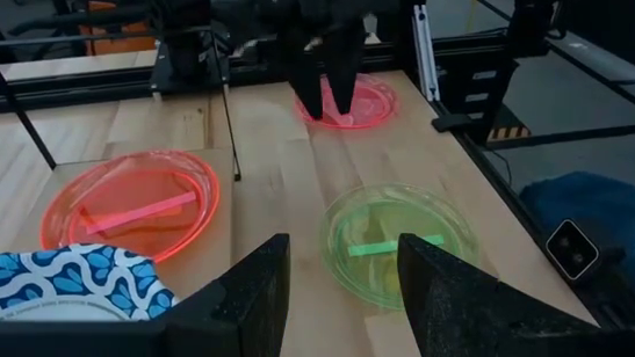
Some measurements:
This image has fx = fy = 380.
Prompt: Say how far the point at (420,182) is from the point at (157,247). Use millimetres.
Response: ~299 mm

Prompt: Tell me the distance between the camera and the point at (607,102). Use millimetres.
Response: ~2078 mm

Prompt: Guess how far the point at (157,247) is from the lens. Use millimetres.
Response: ~328 mm

Prompt: At what distance from the camera does the point at (599,119) appear? Use millimetres.
Response: ~1954 mm

Prompt: Now find how far the point at (607,102) is from the point at (630,79). Use millimetres.
Response: ~331 mm

Prompt: Find the depth of the point at (423,157). Use millimetres.
Response: ~489 mm

Prompt: Compare the depth of the point at (420,182) and the point at (630,79). Which is farther?
Response: the point at (630,79)

